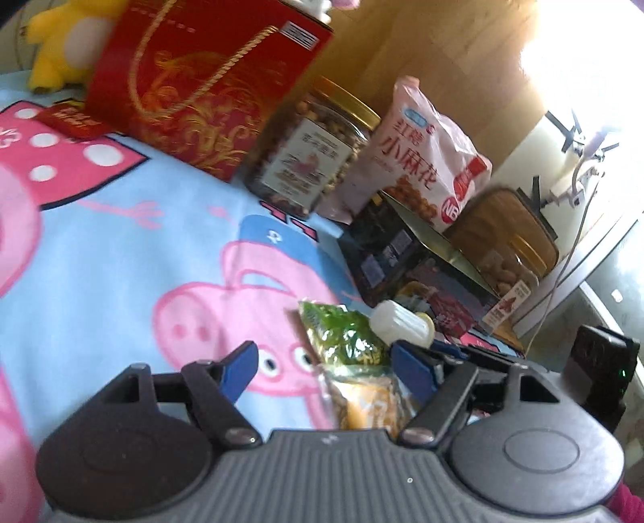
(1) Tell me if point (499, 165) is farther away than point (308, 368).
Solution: Yes
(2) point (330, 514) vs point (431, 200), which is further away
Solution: Point (431, 200)
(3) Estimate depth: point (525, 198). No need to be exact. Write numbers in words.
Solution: Fifty-one centimetres
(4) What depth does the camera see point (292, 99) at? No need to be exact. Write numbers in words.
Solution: Thirty centimetres
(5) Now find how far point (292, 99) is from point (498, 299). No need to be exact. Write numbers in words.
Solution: Thirty-seven centimetres
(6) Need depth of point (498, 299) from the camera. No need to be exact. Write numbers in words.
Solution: Thirty-six centimetres
